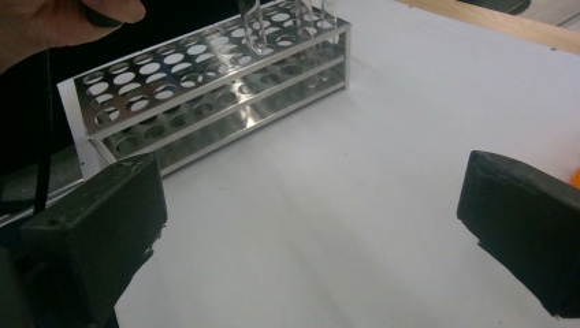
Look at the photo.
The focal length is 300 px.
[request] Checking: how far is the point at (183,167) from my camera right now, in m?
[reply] 0.283 meters
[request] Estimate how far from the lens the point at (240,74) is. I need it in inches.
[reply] 9.9 inches
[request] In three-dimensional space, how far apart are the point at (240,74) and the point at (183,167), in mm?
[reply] 103 millimeters
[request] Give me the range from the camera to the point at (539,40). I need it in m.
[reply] 0.386 meters
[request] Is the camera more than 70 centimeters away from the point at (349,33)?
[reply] no
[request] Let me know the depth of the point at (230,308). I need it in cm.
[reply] 19.2 centimeters
